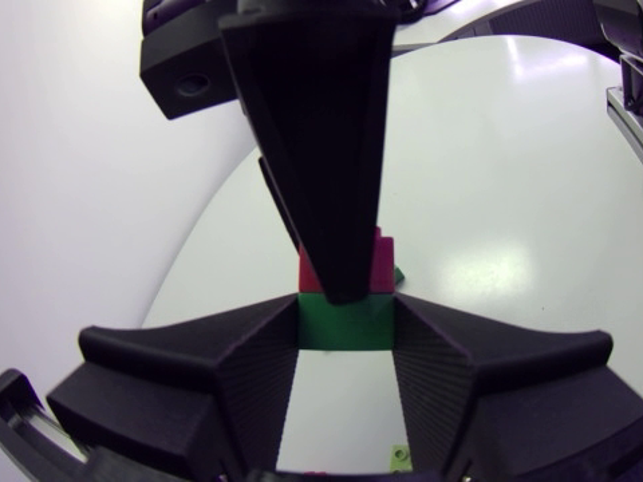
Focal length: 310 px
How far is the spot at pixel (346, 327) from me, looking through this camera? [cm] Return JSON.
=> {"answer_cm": 9.8}
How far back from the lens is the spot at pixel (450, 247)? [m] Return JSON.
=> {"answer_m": 0.283}
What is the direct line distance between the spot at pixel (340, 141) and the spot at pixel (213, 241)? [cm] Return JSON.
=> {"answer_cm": 57.7}
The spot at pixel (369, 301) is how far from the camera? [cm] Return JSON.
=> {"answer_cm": 10.0}
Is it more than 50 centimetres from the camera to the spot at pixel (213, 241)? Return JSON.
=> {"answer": true}
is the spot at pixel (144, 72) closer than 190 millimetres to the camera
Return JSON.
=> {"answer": true}
